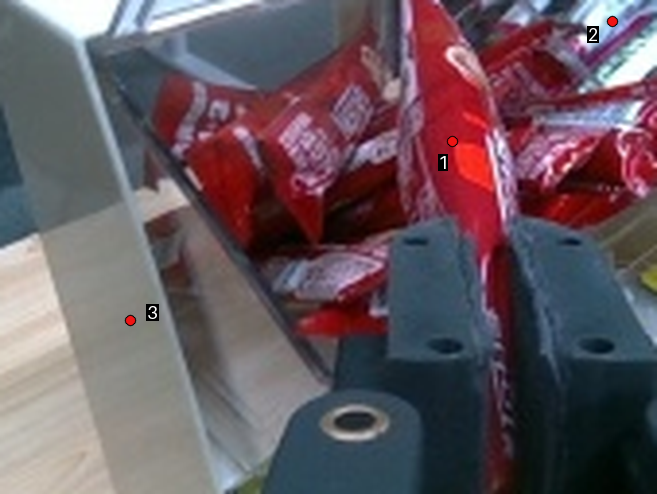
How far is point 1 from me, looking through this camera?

Roughly 12.7 centimeters.

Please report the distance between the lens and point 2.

Roughly 27.3 centimeters.

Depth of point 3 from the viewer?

Roughly 23.4 centimeters.

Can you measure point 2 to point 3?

Roughly 18.0 centimeters.

